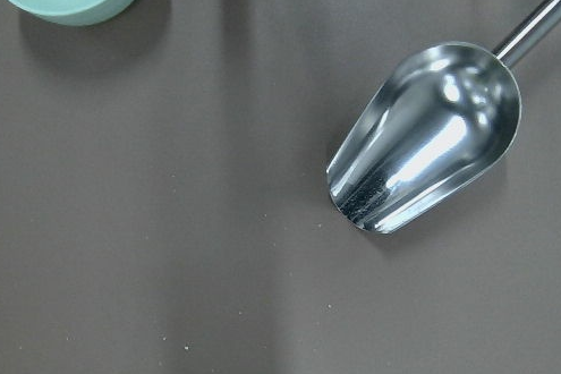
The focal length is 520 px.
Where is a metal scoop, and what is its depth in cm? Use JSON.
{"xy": [440, 121], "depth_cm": 37.9}
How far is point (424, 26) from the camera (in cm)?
40.9
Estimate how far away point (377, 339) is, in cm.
39.8
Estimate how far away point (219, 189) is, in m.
0.420
